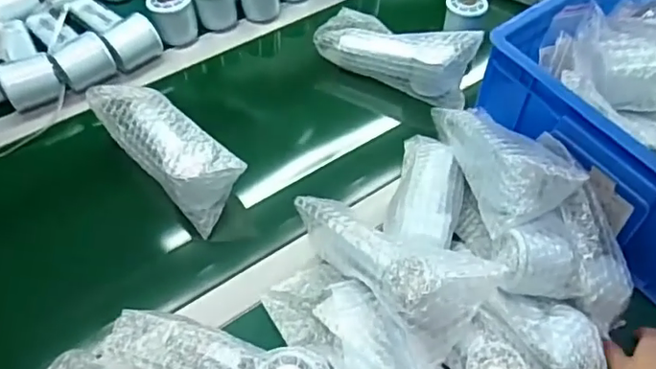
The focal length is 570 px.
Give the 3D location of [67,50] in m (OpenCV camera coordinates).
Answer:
(-0.319, -0.165, 0.727)

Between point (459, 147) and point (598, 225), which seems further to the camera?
point (459, 147)

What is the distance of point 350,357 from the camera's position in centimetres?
51.6

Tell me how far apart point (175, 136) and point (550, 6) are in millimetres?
433

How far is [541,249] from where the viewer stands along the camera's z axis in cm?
50.5

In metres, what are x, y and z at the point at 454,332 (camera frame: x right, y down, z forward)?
(0.106, 0.123, 0.474)

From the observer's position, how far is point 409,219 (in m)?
0.56

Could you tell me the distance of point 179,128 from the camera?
25.26 inches

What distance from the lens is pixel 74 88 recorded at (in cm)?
72.0

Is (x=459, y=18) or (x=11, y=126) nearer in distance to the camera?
(x=11, y=126)

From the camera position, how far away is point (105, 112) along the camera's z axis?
66.5 cm

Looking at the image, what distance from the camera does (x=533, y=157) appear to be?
21.37 inches

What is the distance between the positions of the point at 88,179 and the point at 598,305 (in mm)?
724

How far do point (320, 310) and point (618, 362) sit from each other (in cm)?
27.2

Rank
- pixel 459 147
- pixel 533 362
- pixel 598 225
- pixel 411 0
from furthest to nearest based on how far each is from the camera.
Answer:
pixel 411 0 > pixel 459 147 > pixel 598 225 > pixel 533 362

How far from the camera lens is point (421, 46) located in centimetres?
71.7

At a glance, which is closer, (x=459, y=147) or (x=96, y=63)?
(x=459, y=147)

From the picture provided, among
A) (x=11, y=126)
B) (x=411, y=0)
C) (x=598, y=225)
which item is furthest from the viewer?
(x=411, y=0)

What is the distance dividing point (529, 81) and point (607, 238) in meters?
0.17

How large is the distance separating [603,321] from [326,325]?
0.837 feet

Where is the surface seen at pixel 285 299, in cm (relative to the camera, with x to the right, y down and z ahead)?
(-4.0, 11.0, 55.2)

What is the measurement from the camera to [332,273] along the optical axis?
22.52 inches

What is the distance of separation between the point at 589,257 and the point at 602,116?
134 mm
